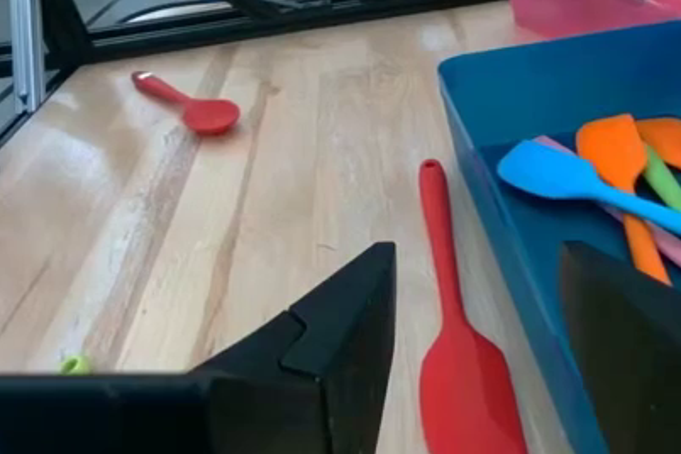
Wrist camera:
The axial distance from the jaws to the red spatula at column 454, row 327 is 12.1 centimeters.
